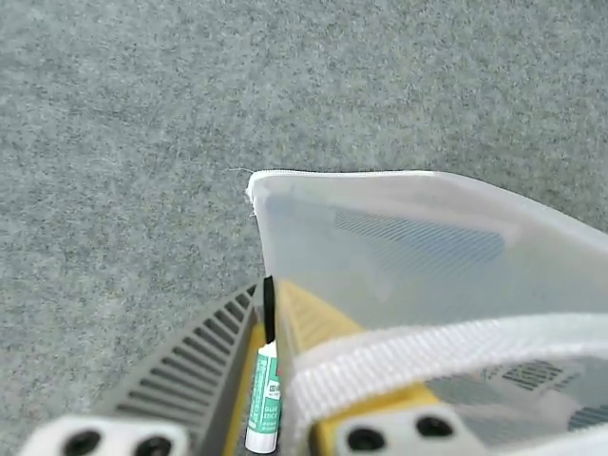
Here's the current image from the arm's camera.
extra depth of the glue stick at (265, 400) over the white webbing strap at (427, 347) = 18.1cm
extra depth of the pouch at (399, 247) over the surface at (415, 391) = 16.4cm
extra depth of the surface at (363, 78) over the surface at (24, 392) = 5.5cm
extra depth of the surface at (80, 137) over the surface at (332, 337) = 17.5cm
